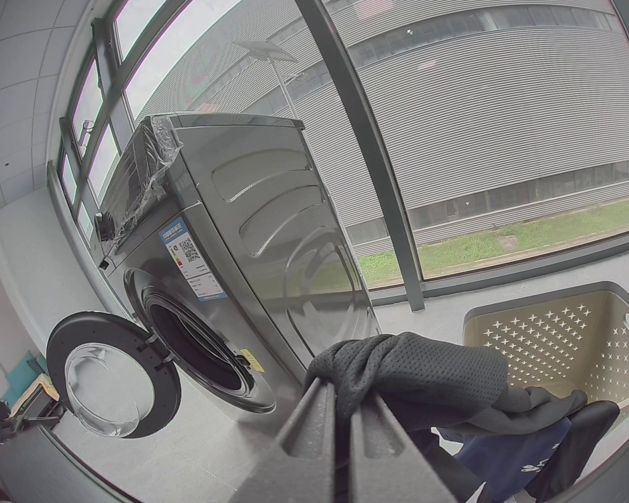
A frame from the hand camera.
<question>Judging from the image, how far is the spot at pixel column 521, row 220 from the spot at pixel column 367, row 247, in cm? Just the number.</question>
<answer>74</answer>
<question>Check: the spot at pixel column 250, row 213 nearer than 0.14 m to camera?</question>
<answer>nope</answer>
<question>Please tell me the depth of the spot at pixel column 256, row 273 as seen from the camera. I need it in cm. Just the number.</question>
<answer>30</answer>
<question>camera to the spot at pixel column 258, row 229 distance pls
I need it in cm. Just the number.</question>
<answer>33</answer>
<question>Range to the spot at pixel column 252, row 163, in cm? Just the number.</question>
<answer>35</answer>
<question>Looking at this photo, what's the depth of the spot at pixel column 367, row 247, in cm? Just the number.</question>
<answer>105</answer>
